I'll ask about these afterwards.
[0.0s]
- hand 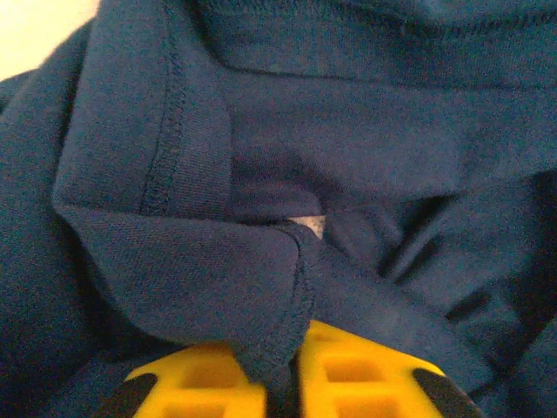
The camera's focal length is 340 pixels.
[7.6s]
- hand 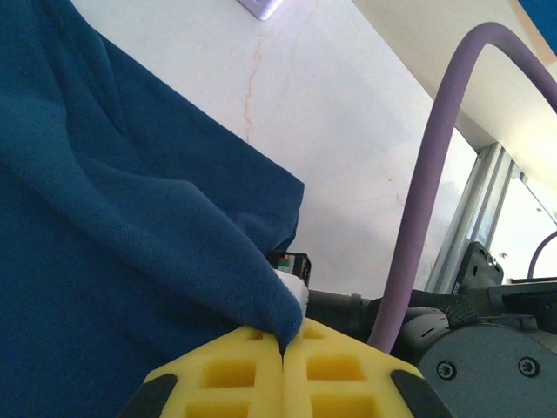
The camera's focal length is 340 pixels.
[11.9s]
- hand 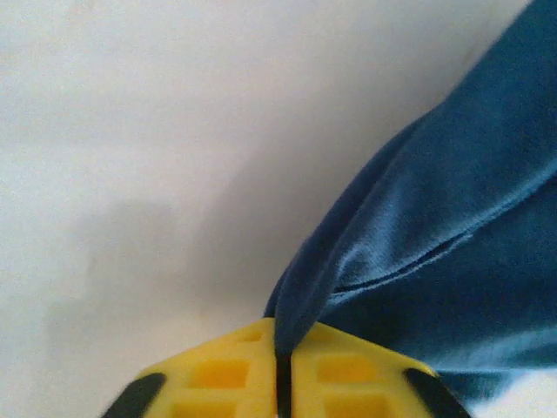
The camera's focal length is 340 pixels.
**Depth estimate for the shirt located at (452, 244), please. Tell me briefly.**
Somewhere near 14.7 centimetres.

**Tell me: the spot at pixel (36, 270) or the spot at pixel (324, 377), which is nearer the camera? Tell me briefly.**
The spot at pixel (324, 377) is nearer the lens.

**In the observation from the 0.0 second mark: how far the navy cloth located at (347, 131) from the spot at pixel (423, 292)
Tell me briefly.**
About 7.7 centimetres, straight-line.

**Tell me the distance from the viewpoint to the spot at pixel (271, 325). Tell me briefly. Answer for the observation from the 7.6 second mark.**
Looks like 8.3 centimetres.

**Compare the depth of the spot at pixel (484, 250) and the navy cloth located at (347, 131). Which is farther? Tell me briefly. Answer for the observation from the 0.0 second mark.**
The spot at pixel (484, 250), I'd say.

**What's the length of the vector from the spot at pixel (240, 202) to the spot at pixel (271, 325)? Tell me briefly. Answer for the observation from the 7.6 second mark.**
Close to 22.5 centimetres.

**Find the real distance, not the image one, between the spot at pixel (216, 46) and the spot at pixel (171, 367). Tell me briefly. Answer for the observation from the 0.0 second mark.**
approx 9.2 centimetres

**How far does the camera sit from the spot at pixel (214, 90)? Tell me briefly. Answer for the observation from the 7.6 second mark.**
I'd estimate 33.0 centimetres.

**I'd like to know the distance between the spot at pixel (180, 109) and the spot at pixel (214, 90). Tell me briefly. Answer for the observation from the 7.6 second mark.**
5.0 centimetres

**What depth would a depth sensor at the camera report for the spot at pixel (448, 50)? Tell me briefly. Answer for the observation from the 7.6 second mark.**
Depth: 51.7 centimetres.

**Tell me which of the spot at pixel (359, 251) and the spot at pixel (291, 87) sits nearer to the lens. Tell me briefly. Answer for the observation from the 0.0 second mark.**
Going with the spot at pixel (291, 87).

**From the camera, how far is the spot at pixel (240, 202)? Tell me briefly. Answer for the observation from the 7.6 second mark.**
About 30.3 centimetres from the camera.

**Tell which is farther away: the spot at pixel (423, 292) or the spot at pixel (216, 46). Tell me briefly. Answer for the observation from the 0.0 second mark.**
It's the spot at pixel (423, 292).

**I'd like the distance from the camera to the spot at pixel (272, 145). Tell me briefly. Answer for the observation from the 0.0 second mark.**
The camera is 11.3 centimetres from the spot at pixel (272, 145).

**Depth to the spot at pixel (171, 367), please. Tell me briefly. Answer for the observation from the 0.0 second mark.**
Its depth is about 6.6 centimetres.

